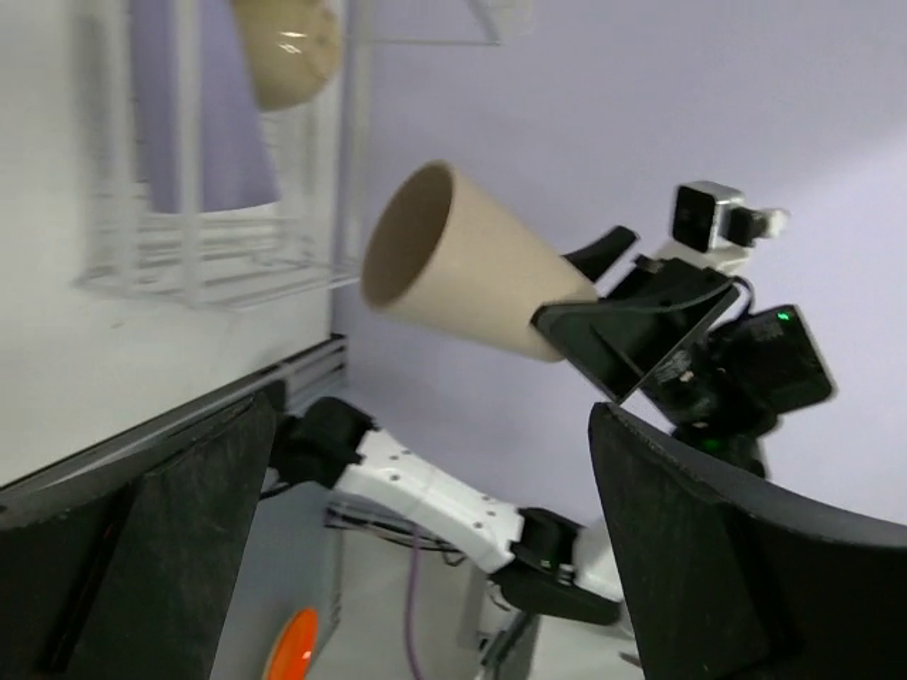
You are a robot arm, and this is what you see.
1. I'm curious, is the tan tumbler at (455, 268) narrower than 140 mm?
Yes.
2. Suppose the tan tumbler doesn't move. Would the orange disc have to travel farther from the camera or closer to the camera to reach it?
Closer.
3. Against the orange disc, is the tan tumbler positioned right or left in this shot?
Right.
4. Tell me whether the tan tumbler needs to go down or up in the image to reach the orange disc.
Down.
